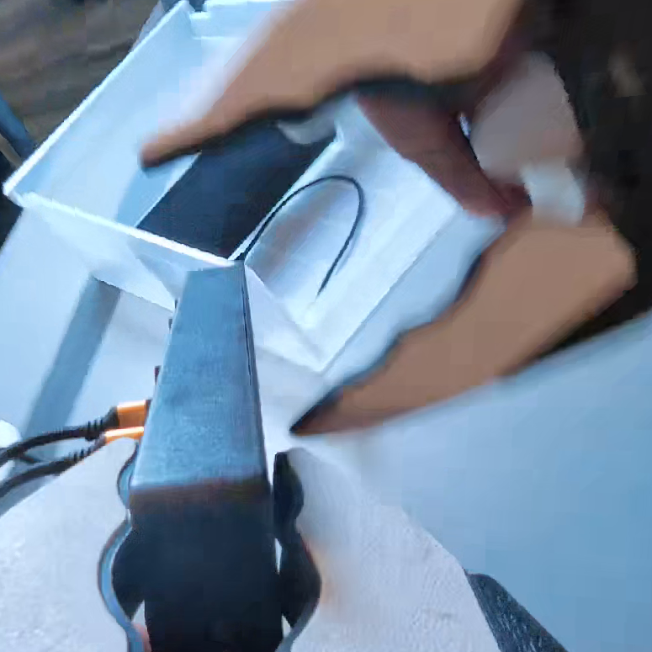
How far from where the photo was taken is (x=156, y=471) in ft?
0.306

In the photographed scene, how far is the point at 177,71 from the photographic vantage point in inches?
24.35

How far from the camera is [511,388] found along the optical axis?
38.3cm

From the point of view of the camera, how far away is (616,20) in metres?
0.175

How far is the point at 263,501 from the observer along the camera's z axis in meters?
0.092

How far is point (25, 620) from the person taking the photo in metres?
0.073
